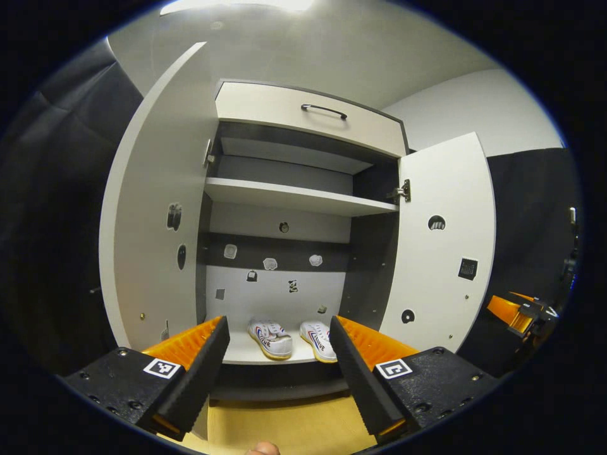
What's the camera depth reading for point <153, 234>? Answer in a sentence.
I'd say 0.151 metres.
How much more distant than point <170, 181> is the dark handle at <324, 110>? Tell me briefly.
By about 0.218 metres.
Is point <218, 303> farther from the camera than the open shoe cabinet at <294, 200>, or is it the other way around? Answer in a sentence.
Point <218, 303> is more distant.
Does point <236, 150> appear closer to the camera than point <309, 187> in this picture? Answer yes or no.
Yes
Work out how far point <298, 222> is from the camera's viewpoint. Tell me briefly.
Around 0.590 metres.
